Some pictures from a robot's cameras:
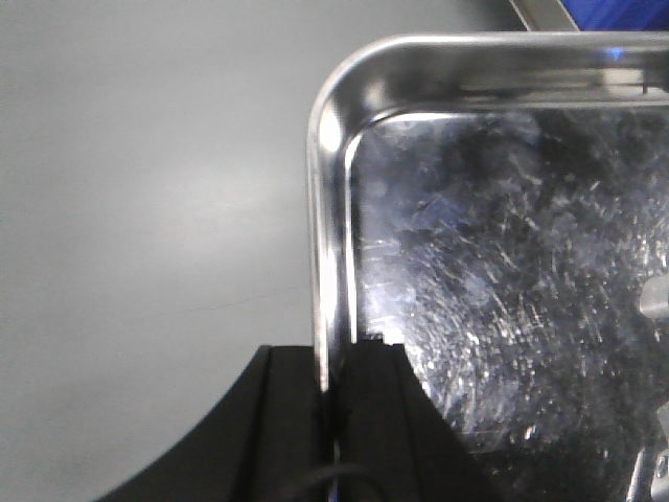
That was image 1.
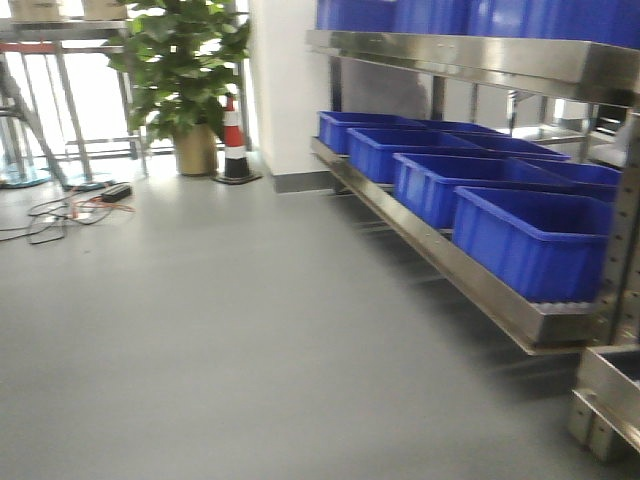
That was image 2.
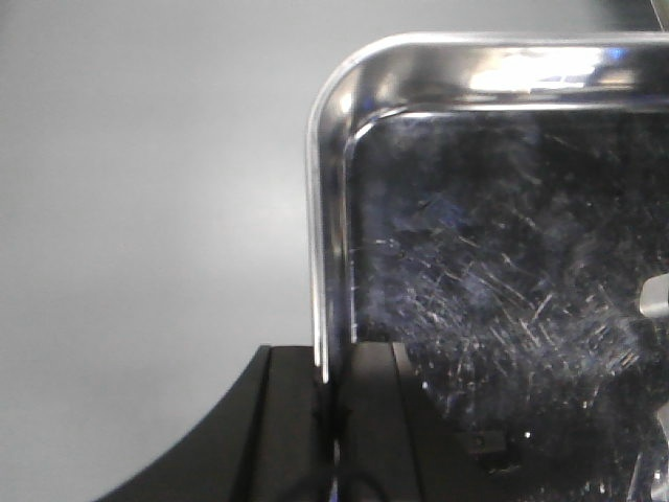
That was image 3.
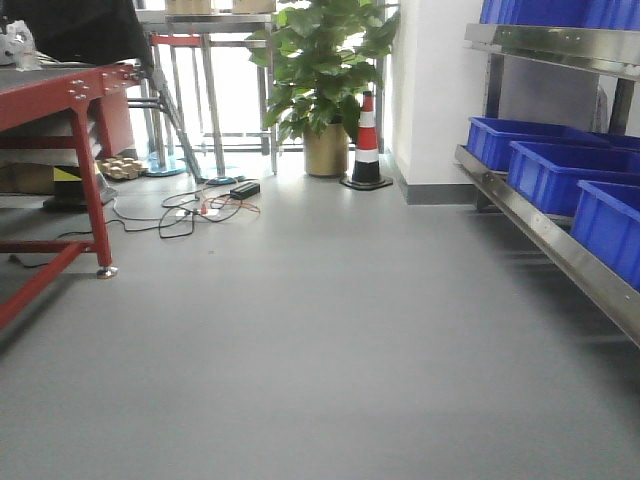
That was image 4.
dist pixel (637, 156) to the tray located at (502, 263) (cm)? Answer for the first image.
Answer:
5.6 centimeters
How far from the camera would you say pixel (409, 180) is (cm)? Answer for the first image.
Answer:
14.8 centimeters
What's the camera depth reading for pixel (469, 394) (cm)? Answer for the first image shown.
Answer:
14.2 centimeters
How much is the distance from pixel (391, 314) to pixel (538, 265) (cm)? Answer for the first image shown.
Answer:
4.7 centimeters
